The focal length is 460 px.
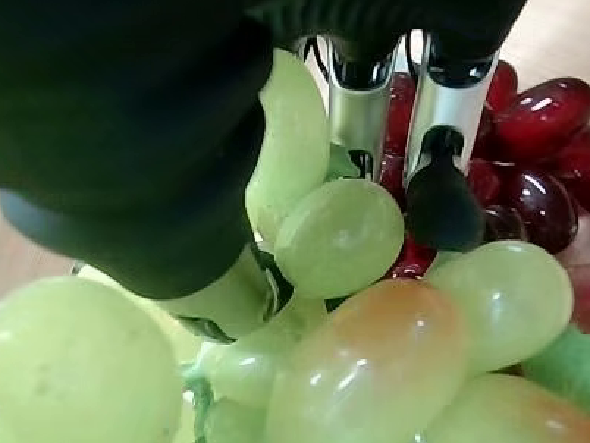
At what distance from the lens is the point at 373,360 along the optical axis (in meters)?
0.080

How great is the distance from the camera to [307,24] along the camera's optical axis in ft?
0.255

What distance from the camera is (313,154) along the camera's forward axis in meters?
0.121

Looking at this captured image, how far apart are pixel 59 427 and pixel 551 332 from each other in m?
0.094

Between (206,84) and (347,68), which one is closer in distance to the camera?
(206,84)

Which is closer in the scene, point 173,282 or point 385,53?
point 173,282

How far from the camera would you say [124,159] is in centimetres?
6.0

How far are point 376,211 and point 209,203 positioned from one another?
0.149 feet

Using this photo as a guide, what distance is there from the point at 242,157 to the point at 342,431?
1.99 inches

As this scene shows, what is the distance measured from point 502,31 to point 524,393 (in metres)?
0.070

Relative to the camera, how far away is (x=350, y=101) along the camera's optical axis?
134mm

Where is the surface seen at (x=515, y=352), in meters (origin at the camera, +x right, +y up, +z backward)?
(0.046, -0.027, -0.094)

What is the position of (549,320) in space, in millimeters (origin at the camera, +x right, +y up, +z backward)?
(52, -20, -94)

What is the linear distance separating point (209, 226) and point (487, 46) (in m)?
0.071

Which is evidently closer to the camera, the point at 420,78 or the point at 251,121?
the point at 251,121

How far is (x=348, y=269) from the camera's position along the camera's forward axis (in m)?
0.102

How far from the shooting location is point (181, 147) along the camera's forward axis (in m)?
0.062

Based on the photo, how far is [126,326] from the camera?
7.8cm

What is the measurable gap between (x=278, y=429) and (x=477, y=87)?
0.303 feet

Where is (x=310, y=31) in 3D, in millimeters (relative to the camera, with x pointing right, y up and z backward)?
(2, 30, -81)

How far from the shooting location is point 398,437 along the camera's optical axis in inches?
3.26
